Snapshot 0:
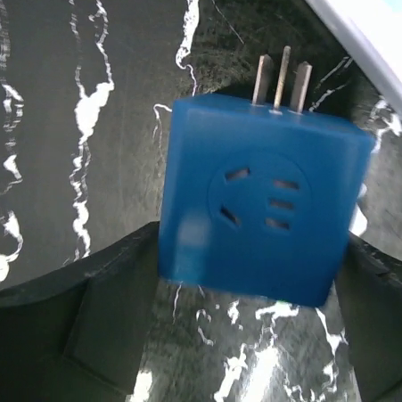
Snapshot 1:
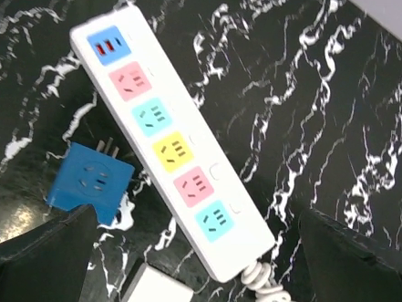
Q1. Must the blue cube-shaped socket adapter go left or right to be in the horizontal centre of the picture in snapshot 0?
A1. left

